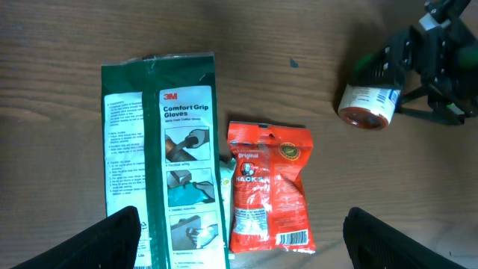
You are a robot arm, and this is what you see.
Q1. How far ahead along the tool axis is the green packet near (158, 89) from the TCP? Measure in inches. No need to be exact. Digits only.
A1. 8

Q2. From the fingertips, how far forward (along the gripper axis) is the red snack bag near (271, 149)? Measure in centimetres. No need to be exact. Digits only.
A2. 19

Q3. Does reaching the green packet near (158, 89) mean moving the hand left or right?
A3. left

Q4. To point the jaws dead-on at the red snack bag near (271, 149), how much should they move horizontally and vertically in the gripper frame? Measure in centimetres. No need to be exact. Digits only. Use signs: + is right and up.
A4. (+4, -8)

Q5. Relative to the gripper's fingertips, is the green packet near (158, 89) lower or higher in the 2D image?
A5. higher

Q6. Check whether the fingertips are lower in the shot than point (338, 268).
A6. no

